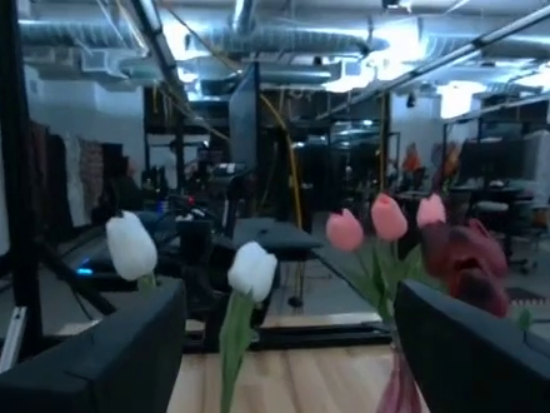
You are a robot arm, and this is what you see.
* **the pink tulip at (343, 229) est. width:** 1.6in.
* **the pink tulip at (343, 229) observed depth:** 17.9in.
